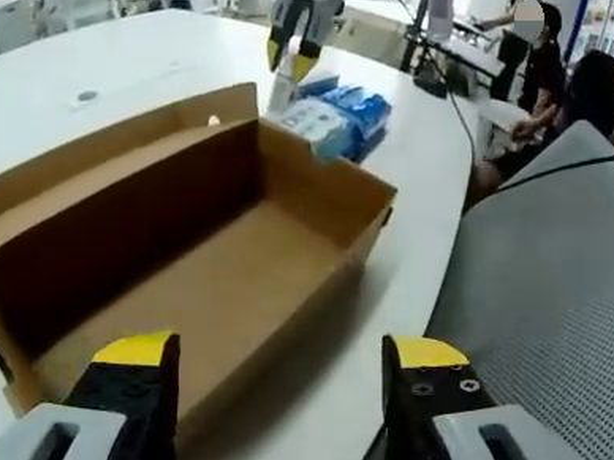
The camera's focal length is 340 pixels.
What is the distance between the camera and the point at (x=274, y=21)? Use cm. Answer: Roughly 36.6 cm.
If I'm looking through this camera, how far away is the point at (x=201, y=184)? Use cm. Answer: Roughly 28.6 cm.
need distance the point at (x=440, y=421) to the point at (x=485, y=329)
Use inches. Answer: Roughly 8.0 in.
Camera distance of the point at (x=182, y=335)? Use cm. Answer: Roughly 23.1 cm.
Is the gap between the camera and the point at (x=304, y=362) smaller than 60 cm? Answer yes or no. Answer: Yes.
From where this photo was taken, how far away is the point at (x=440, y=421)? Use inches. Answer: Roughly 2.6 in.
